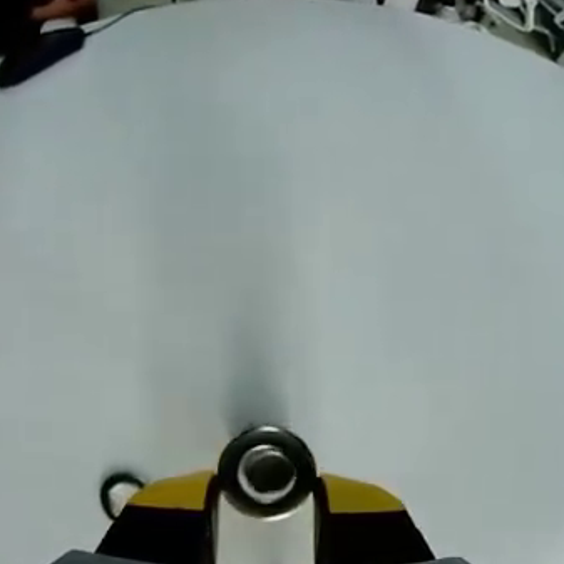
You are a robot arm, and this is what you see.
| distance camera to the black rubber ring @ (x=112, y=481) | 177 mm |
